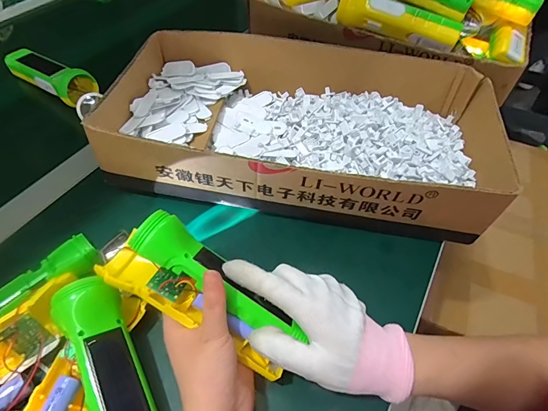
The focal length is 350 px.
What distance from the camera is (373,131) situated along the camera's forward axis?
1.409 ft

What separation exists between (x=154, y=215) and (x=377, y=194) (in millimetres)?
201

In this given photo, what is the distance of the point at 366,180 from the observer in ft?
1.05

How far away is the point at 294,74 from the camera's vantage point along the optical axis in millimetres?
494

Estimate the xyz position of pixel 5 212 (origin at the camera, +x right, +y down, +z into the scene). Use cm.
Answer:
(-29.9, 0.8, 39.0)

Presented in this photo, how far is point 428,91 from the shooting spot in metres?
0.47

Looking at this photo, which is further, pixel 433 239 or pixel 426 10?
pixel 426 10

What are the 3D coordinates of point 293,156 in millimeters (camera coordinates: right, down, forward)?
(25, -60, 434)

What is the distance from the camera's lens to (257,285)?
266 mm

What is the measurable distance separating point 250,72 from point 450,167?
0.29m

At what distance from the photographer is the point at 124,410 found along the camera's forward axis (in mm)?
248

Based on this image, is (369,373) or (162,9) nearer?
(369,373)

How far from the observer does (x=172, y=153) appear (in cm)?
33.5

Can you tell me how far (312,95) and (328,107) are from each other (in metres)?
0.04

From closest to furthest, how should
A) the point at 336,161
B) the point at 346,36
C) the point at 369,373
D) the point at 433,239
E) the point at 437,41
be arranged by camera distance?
the point at 369,373 → the point at 433,239 → the point at 336,161 → the point at 437,41 → the point at 346,36

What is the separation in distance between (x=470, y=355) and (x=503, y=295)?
38.7cm

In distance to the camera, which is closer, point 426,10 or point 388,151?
point 388,151

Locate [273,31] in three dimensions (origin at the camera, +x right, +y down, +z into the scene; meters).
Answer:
(-0.001, -0.282, 0.567)

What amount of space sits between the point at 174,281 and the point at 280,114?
0.29 m

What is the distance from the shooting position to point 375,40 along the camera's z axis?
1.657 feet

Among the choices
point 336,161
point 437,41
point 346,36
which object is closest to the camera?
point 336,161

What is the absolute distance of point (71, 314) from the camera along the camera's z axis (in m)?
0.27

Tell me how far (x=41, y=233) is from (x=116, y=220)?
80mm
